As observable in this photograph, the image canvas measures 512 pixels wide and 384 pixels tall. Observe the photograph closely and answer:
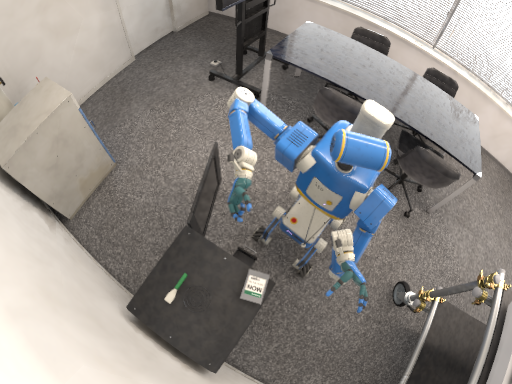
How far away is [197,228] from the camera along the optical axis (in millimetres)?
1478

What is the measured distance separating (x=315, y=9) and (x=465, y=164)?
2.446 meters

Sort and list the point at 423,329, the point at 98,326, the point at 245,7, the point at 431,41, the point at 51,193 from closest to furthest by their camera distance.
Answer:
the point at 98,326, the point at 423,329, the point at 51,193, the point at 245,7, the point at 431,41

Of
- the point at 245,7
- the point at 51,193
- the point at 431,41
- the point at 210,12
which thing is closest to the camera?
the point at 51,193

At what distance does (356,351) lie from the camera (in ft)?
4.959

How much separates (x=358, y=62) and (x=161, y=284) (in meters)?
2.091

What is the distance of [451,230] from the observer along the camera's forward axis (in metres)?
1.973

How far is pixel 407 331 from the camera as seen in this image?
157.0cm

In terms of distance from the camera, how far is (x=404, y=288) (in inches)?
61.54

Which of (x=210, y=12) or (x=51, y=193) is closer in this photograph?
(x=51, y=193)

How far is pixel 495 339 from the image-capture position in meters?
0.666

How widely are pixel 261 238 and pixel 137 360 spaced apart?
3.933 feet

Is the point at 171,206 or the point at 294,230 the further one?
the point at 171,206

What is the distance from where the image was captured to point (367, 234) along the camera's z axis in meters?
1.003

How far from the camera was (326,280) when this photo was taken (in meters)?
1.746

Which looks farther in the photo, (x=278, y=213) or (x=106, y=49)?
(x=106, y=49)

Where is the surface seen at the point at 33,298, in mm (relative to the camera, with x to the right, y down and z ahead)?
(-679, 325, 524)

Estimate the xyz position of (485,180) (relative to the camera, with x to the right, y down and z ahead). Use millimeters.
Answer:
(2865, -144, 2292)

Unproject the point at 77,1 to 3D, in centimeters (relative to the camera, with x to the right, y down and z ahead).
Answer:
(-173.2, -184.9, 156.0)

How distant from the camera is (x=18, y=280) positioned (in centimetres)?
52.3

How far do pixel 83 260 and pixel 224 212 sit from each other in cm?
110.1

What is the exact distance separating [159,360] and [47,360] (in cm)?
59.4

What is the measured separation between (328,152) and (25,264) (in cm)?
129.0
